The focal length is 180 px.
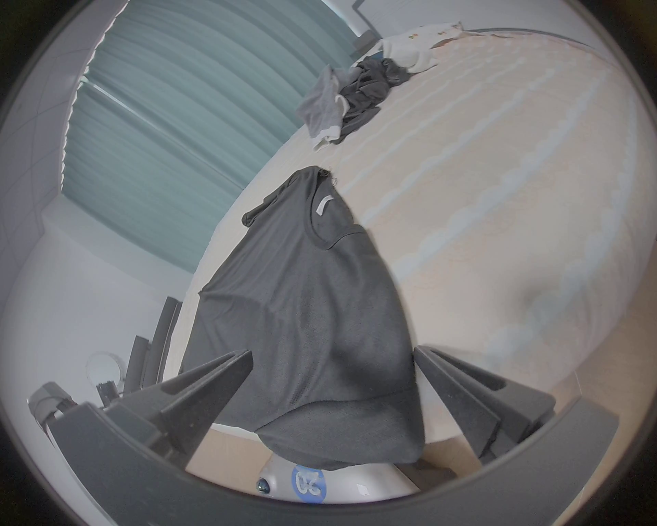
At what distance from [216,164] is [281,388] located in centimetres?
189.4

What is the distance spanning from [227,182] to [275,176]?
4.263 ft

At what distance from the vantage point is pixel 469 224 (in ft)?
0.331

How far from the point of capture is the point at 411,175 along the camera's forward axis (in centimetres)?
16.0

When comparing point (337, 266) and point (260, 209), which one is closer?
point (337, 266)

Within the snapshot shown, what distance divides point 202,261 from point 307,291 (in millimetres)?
1203

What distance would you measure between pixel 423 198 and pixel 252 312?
251 mm

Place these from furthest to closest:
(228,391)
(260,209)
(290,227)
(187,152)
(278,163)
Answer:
(187,152) > (278,163) > (260,209) > (290,227) > (228,391)

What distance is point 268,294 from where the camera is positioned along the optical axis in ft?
0.760

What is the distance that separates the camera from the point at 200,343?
353 mm

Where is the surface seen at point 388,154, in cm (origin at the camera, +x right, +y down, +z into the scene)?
(8.0, -14.2, 20.5)

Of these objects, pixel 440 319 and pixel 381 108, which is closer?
pixel 440 319

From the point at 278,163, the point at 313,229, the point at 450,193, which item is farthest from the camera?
the point at 278,163

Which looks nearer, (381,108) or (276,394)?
(276,394)

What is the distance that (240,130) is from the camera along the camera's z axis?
1.214m

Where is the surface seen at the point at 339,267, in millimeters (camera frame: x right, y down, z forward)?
(11, 4, 161)

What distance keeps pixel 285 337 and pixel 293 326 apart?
0.60 inches

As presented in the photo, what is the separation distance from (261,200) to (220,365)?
0.575 metres

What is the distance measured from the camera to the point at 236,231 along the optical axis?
599 mm

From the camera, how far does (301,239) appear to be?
0.240m

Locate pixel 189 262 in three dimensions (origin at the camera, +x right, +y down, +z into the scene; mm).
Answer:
(-1963, -4, 2126)

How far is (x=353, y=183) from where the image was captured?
0.740ft

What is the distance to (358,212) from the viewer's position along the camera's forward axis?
0.191 metres
